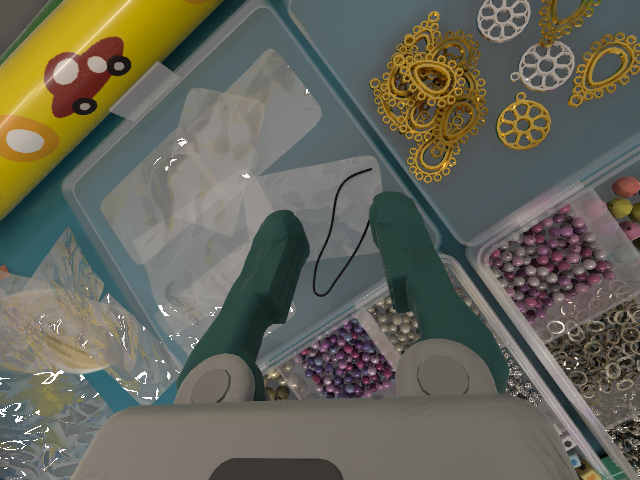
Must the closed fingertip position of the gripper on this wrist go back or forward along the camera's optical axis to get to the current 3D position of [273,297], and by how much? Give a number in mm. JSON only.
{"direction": "back", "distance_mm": 28}

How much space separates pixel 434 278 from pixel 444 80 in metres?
0.081

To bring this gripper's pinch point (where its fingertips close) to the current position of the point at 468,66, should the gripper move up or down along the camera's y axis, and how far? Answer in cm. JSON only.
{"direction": "up", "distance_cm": 6.0}

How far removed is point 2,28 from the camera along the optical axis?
0.443ft

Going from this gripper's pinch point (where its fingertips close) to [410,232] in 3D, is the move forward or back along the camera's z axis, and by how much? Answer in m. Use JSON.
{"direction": "back", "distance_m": 0.026}

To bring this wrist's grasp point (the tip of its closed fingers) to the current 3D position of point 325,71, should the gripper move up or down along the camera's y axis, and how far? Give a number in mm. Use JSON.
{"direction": "up", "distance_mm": 69}

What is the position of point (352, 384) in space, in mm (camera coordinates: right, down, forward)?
(16, 71, 154)

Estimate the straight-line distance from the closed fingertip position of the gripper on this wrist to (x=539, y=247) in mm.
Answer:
83

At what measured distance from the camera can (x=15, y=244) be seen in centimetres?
17.4

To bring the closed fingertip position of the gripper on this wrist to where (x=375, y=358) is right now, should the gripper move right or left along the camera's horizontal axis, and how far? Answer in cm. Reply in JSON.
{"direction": "right", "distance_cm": 1.9}

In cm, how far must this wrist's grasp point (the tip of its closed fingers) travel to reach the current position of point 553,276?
9.0

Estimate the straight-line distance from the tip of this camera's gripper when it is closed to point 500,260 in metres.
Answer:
0.071

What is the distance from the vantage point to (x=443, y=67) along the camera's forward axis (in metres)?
0.116

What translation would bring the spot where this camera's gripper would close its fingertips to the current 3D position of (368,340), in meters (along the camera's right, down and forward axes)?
(0.015, 0.052, 0.022)

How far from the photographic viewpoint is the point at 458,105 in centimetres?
11.6

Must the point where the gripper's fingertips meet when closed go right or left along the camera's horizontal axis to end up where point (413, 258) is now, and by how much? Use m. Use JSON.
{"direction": "right", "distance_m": 0.019}

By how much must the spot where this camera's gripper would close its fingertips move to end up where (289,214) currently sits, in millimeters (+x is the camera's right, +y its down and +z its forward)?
(-18, -4, -6)

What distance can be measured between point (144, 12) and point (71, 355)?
0.182 m

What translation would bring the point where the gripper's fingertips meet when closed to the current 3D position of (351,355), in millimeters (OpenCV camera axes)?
(8, 60, 25)

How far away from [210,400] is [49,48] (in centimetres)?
14.0
